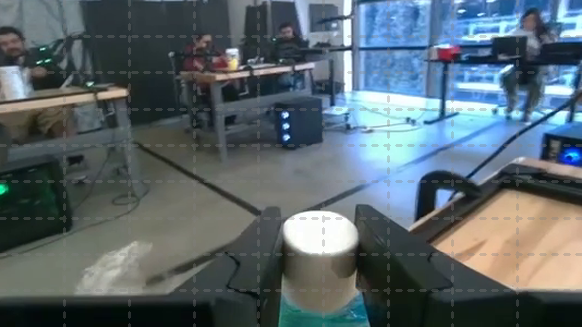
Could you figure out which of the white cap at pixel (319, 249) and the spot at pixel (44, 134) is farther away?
The spot at pixel (44, 134), I'd say.
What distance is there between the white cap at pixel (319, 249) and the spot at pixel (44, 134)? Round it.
Just about 3.1 metres.
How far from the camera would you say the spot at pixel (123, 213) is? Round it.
Estimated at 2.6 metres.
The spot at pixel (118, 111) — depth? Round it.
The camera is 2.6 metres from the spot at pixel (118, 111).
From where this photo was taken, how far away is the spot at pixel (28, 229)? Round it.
2.3 metres, roughly.
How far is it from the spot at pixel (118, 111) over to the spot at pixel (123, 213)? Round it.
I get 0.8 metres.
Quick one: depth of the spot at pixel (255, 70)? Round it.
It's about 3.4 metres away.
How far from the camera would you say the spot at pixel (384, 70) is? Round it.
I'd say 5.3 metres.
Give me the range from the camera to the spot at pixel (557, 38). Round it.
It's 3.6 metres away.
